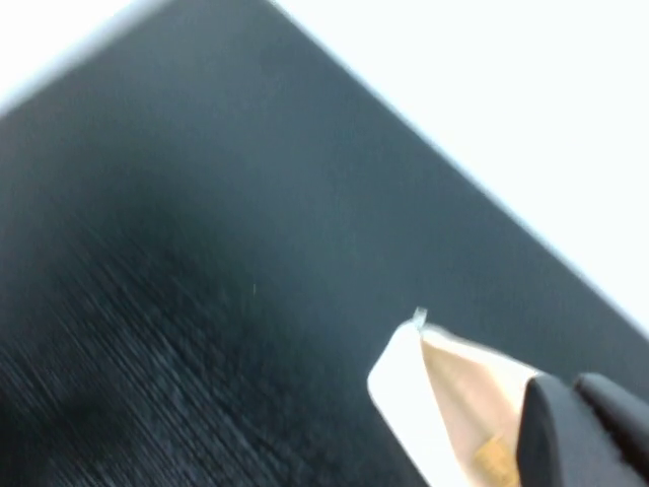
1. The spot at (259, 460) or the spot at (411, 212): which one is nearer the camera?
spot at (259, 460)
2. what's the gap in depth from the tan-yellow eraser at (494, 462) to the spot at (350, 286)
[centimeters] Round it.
11
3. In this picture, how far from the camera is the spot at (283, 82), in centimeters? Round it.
62
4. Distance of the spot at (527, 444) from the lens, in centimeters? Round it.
11
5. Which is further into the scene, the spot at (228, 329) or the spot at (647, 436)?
spot at (228, 329)
